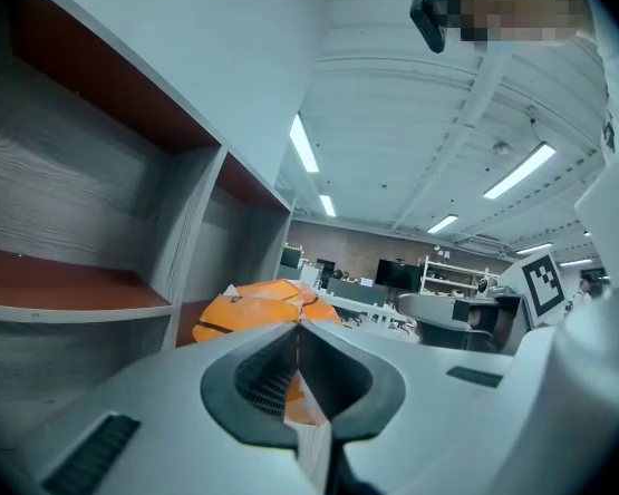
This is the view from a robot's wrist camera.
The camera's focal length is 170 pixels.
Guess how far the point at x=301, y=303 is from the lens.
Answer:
~12 centimetres
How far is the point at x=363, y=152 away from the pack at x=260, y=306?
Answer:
~284 centimetres
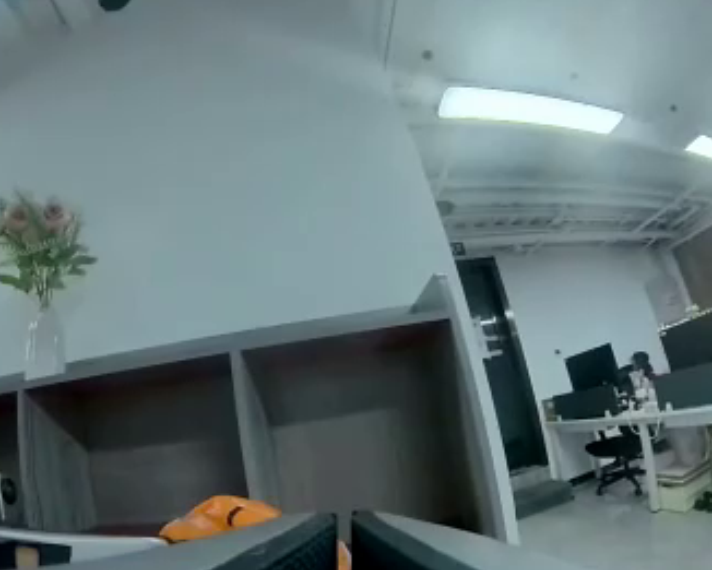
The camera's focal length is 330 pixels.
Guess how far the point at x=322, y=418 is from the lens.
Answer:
~44 centimetres
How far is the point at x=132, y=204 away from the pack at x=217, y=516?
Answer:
~63 centimetres
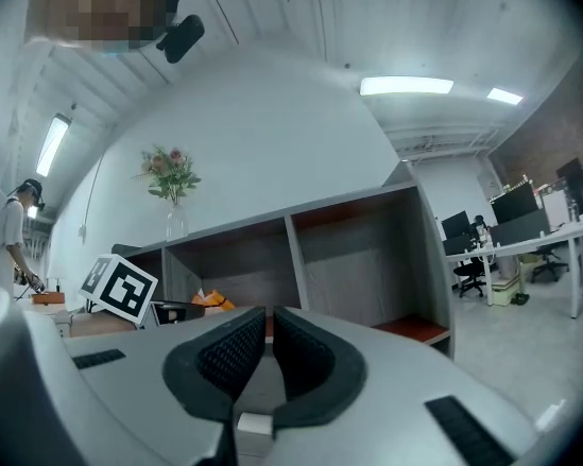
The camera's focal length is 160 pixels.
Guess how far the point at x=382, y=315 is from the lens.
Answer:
~34 centimetres
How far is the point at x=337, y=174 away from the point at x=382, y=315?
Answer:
~38 centimetres
